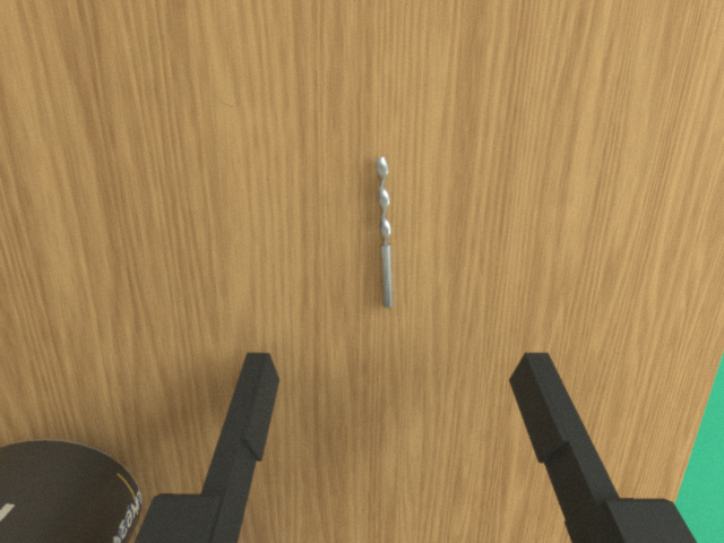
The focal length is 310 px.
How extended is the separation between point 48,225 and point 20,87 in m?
0.042

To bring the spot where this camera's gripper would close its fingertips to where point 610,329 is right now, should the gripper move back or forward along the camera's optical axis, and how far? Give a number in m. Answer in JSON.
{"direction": "forward", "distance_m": 0.041}

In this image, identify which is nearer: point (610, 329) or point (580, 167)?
point (580, 167)

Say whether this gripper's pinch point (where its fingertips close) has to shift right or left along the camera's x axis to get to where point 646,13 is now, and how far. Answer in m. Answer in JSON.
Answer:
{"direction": "right", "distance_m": 0.103}

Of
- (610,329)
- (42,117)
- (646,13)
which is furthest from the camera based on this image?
(610,329)

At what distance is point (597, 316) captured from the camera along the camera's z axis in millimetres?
162

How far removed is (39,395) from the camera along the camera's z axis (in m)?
0.118

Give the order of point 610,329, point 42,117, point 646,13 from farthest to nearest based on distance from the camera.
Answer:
point 610,329, point 646,13, point 42,117

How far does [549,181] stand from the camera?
0.453ft

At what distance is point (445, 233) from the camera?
0.135 metres

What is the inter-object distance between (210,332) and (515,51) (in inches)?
6.40

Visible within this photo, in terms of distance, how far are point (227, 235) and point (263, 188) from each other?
0.022 m

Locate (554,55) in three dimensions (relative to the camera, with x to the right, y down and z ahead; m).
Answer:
(0.077, -0.086, 0.125)

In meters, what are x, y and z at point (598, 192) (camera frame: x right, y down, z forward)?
(0.109, -0.036, 0.144)

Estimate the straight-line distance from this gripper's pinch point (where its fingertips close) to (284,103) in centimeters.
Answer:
10.6

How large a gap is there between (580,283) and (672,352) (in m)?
0.084

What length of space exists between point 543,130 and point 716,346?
0.583 feet

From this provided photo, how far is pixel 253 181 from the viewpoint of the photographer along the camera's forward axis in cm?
11.5

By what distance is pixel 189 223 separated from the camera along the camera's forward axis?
114 millimetres

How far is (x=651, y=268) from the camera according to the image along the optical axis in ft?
0.530

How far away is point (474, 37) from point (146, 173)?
0.129 m

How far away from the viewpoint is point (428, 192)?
12.9 cm

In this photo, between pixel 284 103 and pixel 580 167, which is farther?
pixel 580 167

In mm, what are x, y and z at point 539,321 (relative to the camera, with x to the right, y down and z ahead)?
(88, 25, 156)

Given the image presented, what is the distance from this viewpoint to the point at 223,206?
11.5 cm

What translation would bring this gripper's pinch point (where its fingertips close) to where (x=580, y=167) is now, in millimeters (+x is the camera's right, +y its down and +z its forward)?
(84, -84, 14)

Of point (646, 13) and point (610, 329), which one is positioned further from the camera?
point (610, 329)
